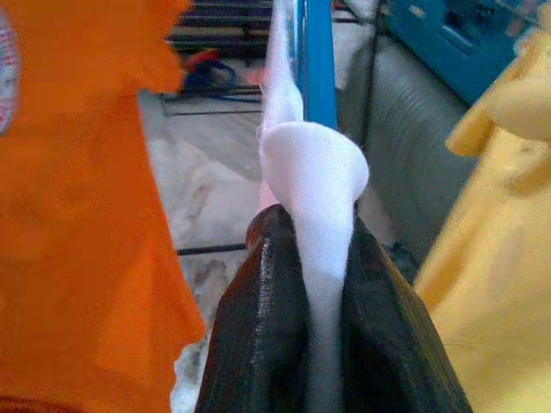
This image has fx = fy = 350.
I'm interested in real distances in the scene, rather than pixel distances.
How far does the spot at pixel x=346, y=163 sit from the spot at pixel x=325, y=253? ~0.021 meters
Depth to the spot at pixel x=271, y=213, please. ~0.076 meters
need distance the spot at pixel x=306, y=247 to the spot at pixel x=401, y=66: ~0.910 meters
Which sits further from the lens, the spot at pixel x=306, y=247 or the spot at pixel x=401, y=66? The spot at pixel x=401, y=66
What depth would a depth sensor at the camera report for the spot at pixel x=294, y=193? ~0.073 meters
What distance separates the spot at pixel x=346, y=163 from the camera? ~0.074 meters
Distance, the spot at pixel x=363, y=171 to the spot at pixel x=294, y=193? ~0.019 meters
